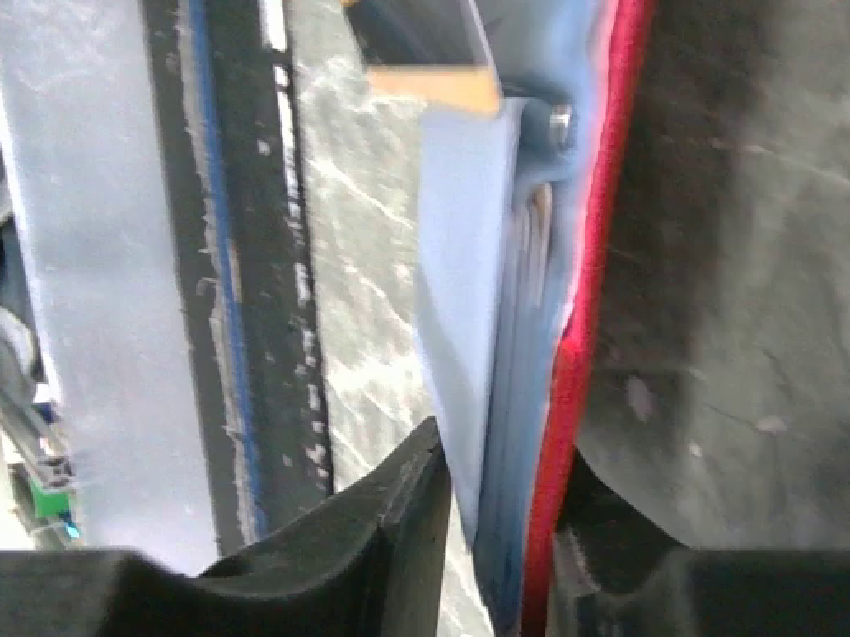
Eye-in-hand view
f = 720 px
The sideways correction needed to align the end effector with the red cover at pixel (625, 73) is 1.9 cm right.
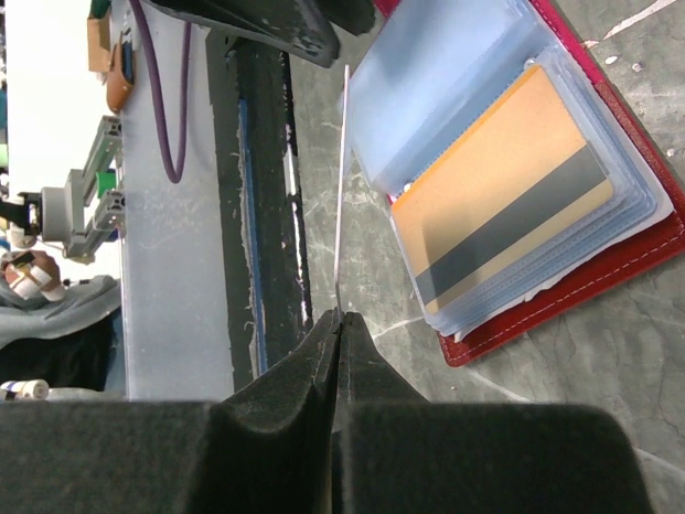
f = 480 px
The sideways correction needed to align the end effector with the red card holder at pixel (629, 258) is 8.4 cm right.
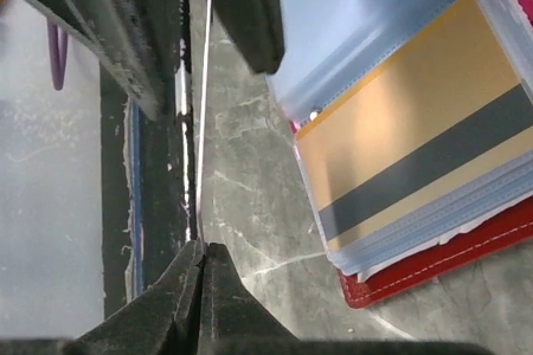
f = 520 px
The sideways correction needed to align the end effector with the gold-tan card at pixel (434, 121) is 7.3 cm right.
